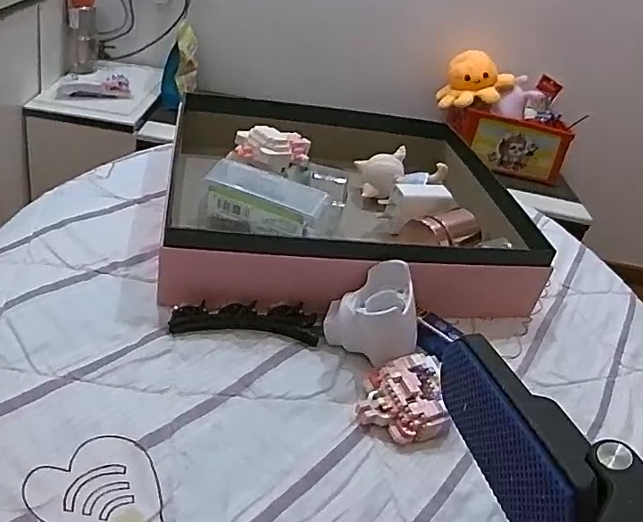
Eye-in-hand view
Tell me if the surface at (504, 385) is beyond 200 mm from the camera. No
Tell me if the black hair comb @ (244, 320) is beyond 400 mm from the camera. No
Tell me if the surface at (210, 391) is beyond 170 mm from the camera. Yes
